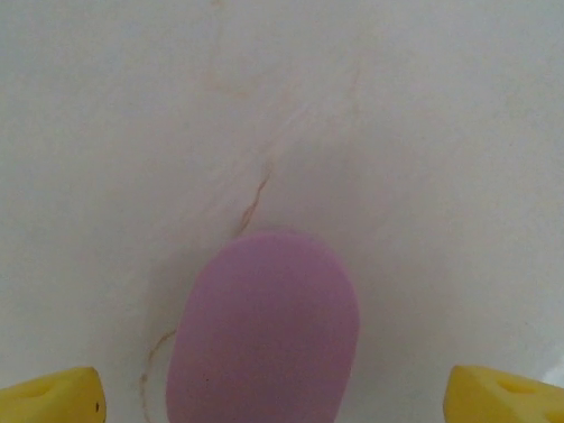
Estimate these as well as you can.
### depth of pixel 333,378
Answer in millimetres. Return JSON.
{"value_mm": 101}

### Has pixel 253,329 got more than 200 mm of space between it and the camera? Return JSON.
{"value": false}

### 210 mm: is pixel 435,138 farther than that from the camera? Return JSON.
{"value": false}

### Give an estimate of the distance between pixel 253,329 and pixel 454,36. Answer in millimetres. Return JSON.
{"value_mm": 88}

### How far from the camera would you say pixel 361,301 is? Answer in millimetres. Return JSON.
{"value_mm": 119}

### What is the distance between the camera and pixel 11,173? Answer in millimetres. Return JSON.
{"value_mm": 122}

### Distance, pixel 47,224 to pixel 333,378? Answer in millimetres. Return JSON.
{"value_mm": 88}

